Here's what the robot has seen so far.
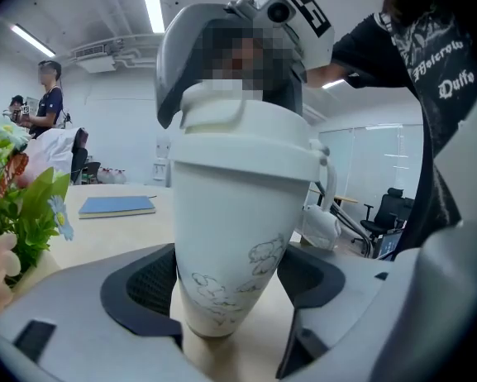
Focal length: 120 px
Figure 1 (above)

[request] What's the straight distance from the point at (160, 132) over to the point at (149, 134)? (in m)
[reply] approx. 0.27 m
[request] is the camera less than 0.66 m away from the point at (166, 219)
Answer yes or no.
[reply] yes
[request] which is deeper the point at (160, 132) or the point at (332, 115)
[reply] the point at (332, 115)
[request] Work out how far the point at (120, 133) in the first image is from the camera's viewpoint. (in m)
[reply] approx. 1.93 m
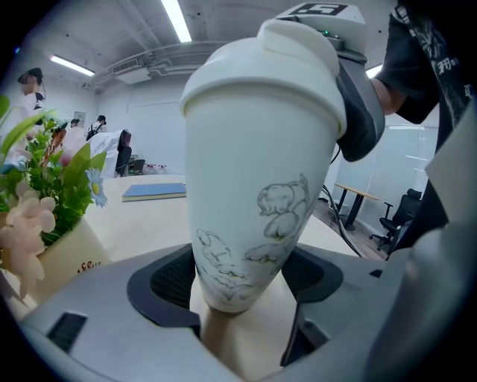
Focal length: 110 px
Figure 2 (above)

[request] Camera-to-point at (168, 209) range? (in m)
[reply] approx. 0.27 m
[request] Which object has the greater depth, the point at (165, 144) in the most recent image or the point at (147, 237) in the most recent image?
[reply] the point at (165, 144) in the most recent image
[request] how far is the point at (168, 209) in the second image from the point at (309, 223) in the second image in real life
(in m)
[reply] approx. 0.40 m
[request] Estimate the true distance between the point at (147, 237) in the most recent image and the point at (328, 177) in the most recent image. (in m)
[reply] approx. 4.33 m
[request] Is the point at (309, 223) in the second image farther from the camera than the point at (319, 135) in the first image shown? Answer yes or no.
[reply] no
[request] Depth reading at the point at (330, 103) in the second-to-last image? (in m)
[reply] approx. 2.78 m
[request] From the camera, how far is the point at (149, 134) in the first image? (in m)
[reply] approx. 2.17 m
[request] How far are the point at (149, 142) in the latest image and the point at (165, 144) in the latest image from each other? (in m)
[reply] approx. 0.51 m
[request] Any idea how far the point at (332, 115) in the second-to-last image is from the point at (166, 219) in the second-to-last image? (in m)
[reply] approx. 4.57 m
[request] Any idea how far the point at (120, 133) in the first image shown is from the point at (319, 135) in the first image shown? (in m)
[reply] approx. 5.55 m
